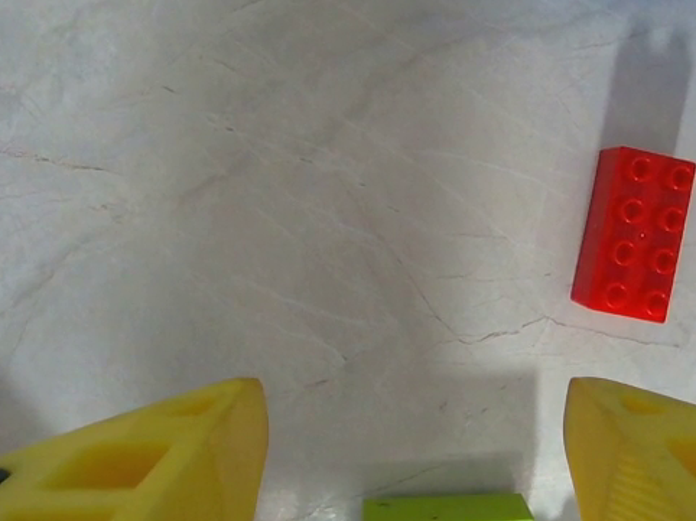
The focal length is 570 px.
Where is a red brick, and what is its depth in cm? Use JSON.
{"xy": [634, 234], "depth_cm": 21.2}
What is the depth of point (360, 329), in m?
0.225
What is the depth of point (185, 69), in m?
0.221
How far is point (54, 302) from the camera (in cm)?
21.6
